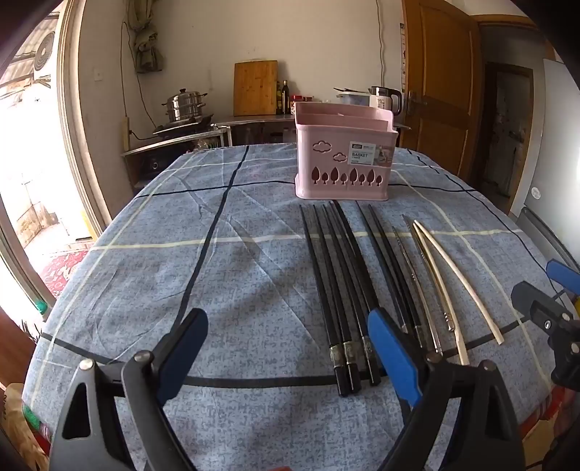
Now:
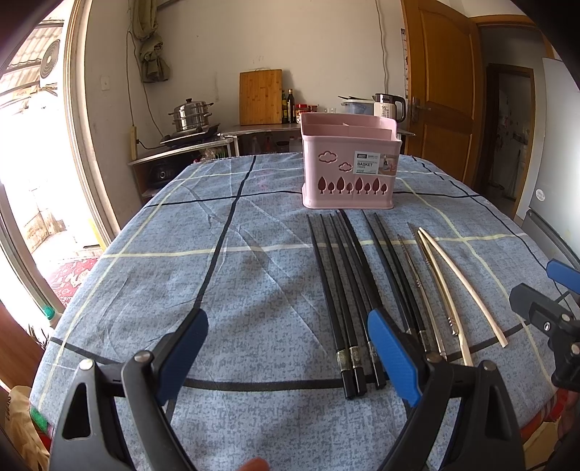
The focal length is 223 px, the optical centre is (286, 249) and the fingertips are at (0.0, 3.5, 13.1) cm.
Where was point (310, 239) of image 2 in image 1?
[302, 230]
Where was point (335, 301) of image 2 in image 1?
[328, 295]
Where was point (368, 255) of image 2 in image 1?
[362, 247]
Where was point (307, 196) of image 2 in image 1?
[300, 186]
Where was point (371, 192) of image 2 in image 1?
[365, 184]
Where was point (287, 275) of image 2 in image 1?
[279, 266]
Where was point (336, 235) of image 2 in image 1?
[329, 226]
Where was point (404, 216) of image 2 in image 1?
[399, 208]
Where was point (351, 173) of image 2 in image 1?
[345, 163]
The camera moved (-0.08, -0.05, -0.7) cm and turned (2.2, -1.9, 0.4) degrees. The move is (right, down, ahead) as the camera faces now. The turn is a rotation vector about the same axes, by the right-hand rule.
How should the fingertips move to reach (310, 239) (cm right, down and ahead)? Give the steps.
In image 1: (302, 230)
Lens distortion: small
Corrected for the turn = (302, 230) rotated by (-2.2, 1.9, -0.4) degrees = (309, 238)
Shift in x = 309 - 310 = -1 px, too small to triangulate
Depth ≈ 26.4 cm
Right of the camera = (x - centre x) * depth / focal length = (310 - 286) * 26.4 / 223 = 2.8 cm
Down from the camera = (y - centre y) * depth / focal length = (239 - 249) * 26.4 / 223 = -1.2 cm
Offset = (right, down, depth) - fingertips = (2.8, -1.2, 26.4) - (0.0, 3.5, 13.1) = (2.8, -4.7, 13.3) cm
Would closing now pinch that exact spot? no
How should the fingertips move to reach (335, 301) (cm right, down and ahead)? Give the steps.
In image 1: (328, 295)
Lens distortion: small
Corrected for the turn = (328, 295) rotated by (-2.2, 1.9, -0.4) degrees = (336, 304)
Shift in y = 304 - 301 = 3 px, too small to triangulate
Depth ≈ 18.7 cm
Right of the camera ≈ 4.3 cm
Down from the camera ≈ 4.6 cm
Offset = (right, down, depth) - fingertips = (4.3, 4.6, 18.7) - (0.0, 3.5, 13.1) = (4.3, 1.1, 5.6) cm
Would closing now pinch that exact spot? no
